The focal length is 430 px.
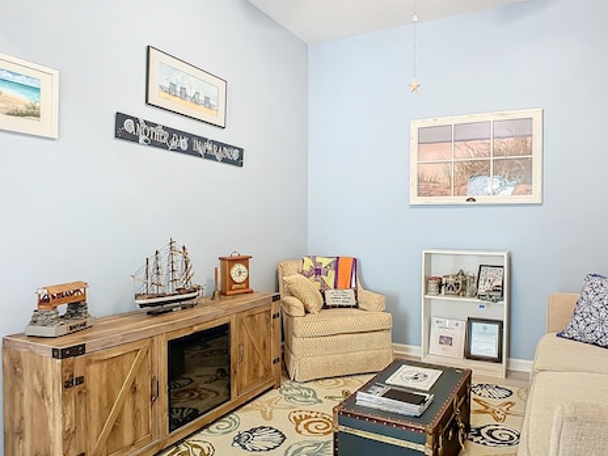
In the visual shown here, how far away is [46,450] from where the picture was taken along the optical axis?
179 centimetres

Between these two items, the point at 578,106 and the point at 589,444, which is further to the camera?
the point at 578,106

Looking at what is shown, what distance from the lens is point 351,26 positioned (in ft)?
12.5

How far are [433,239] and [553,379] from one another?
1.92m

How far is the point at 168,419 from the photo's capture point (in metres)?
2.16

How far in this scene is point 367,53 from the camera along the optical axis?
3938mm

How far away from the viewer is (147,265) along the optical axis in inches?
100

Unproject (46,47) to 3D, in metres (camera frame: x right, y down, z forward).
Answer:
(-1.22, -0.86, 2.19)

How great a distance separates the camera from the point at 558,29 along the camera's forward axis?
10.4ft

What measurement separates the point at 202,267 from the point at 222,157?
81 cm

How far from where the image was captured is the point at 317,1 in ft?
11.1

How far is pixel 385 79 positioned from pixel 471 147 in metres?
0.99

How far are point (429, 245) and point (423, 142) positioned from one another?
2.91 ft

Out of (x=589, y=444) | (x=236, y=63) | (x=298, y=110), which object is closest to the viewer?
(x=589, y=444)

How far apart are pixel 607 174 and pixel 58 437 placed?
3.60 m

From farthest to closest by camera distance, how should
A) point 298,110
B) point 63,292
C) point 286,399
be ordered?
1. point 298,110
2. point 286,399
3. point 63,292

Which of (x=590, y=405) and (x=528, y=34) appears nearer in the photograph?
(x=590, y=405)

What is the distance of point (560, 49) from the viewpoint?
317cm

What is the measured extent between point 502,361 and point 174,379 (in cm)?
239

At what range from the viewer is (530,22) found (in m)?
3.27

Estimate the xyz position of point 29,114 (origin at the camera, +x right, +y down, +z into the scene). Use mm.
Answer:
(-1254, -519, 2108)

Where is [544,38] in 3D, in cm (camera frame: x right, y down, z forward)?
(184, -145, 322)

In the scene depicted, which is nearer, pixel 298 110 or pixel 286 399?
pixel 286 399
